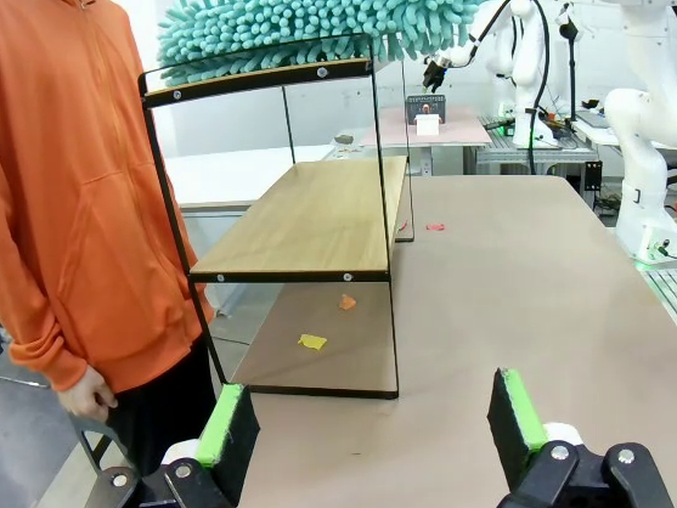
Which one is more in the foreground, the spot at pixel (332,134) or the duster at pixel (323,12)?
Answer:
The duster at pixel (323,12).
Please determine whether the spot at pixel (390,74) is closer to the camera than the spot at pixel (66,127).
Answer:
No.
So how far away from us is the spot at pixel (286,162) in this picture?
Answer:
1.463 m.
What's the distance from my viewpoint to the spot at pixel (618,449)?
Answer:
0.083 m.
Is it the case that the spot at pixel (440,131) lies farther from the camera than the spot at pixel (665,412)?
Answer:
Yes.
